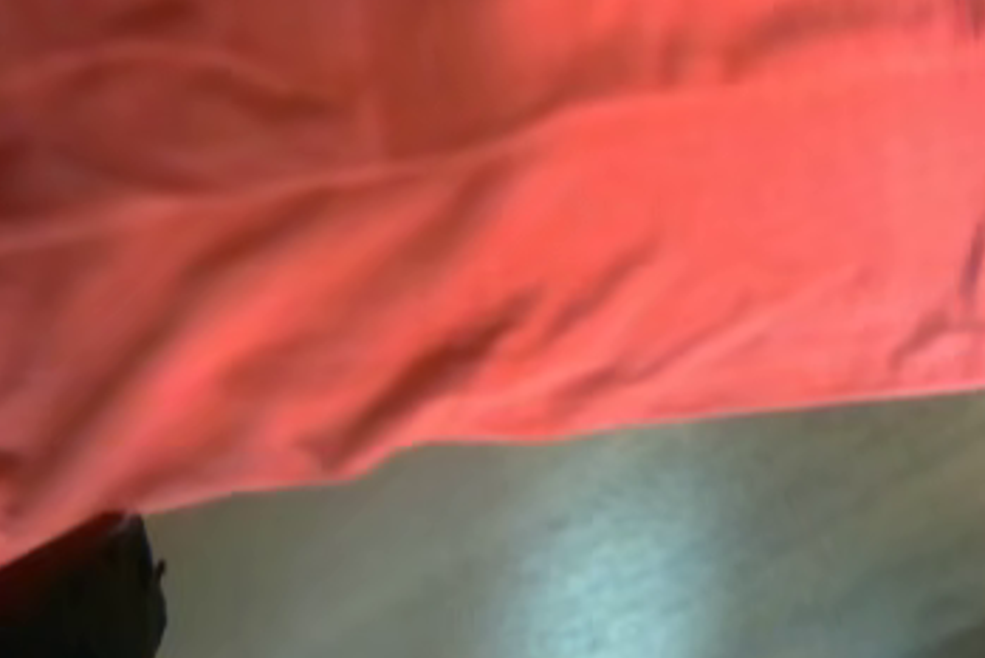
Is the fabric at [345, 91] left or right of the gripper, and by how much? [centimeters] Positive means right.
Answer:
-6.6
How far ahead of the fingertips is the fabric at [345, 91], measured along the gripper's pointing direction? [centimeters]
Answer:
17.0
